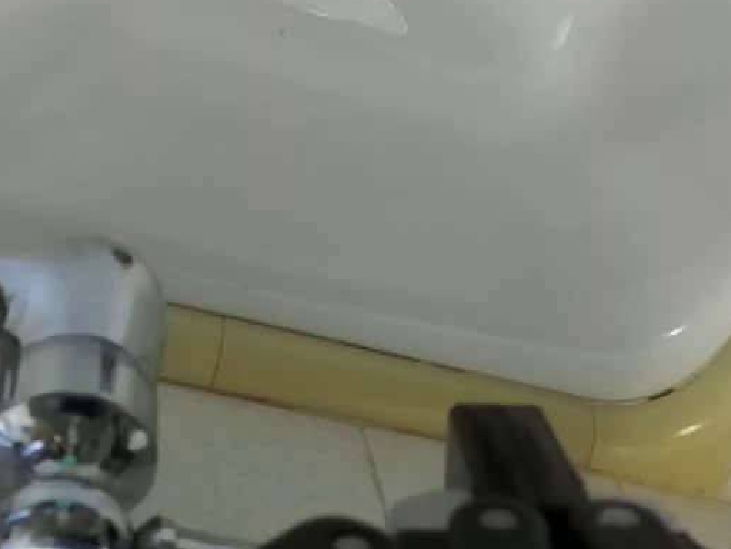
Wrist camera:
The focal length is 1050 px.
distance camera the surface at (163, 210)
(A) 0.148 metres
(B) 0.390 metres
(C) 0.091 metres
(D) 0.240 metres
B
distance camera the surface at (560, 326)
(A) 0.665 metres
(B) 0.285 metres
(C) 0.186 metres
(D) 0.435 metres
D
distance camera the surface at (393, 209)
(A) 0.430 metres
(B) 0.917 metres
A
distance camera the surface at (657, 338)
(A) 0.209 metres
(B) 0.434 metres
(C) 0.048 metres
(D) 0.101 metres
B
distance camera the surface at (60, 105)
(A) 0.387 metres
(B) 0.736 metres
A
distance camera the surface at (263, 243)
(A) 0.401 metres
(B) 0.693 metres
A
